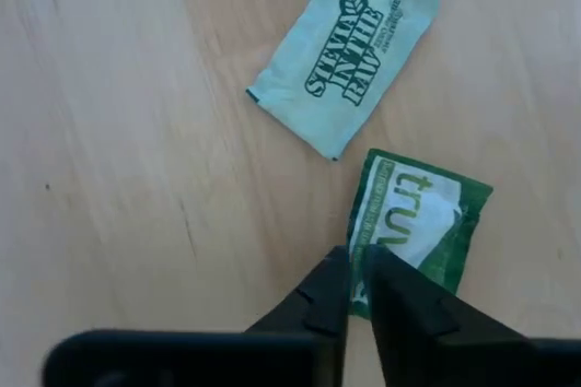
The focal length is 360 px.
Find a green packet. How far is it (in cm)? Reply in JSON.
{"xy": [418, 202], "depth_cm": 8.4}
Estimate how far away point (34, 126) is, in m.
0.089
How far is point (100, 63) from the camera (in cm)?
8.9
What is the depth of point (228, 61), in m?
0.089
